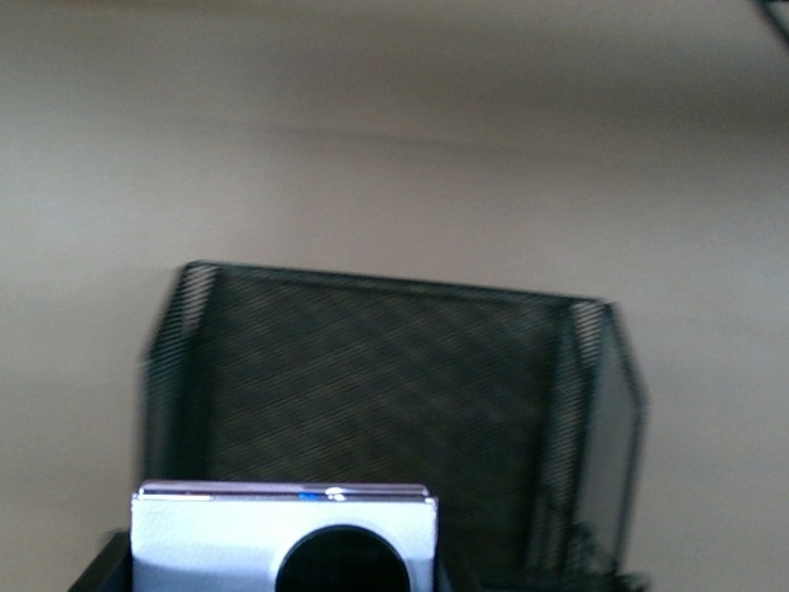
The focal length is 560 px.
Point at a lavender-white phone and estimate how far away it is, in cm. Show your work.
Position in the image: (284, 588)
Endpoints: (134, 589), (432, 589)
Size in the image = 432 - 134 = 298 px
True size ≈ 7.2 cm
Distance from the camera = focal length * true size / size in the image = 560 * 7.2 / 298 = 13.5 cm
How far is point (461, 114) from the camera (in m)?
0.371
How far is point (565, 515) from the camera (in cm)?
36.6
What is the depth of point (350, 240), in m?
0.384
